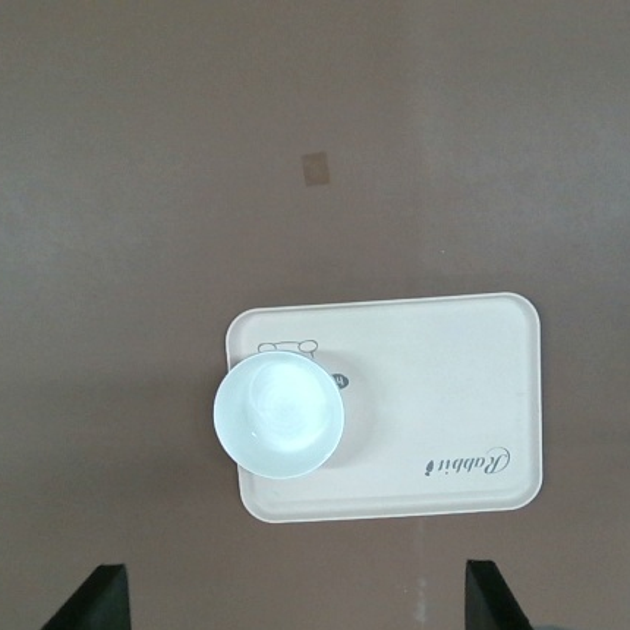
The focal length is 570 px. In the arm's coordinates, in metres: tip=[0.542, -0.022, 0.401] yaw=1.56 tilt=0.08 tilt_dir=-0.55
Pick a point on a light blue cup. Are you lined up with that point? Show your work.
Light blue cup: at (277, 403)
Going straight down, the gripper lands at: (342, 356)
Gap right in the image ≈ -0.064 m
Gap up in the image ≈ -0.043 m
Image right, in the arm's axes = (cos(yaw), sin(yaw)) = (cos(1.56), sin(1.56)) = (0.011, 1.000)
Image up, in the arm's axes = (-sin(yaw), cos(yaw)) = (-1.000, 0.011)
Move = gap right · image right + gap up · image up = -0.064 · (0.011, 1.000) + (-0.043) · (-1.000, 0.011) = (0.042, -0.064) m
Target = tip + move = (0.542, -0.022) + (0.042, -0.064) = (0.584, -0.086) m
Distance to move = √(0.042² + (-0.064)²) = 0.077 m
Lined up (within 0.02 m)? 0.077 ≥ 0.02, so no
